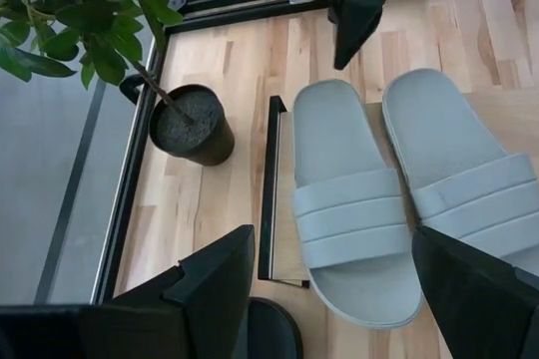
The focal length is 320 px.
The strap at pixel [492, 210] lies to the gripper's right.
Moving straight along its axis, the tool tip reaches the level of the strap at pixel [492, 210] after 5.4 inches.
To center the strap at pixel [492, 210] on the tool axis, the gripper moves 5.4 inches right and 2.1 inches down.
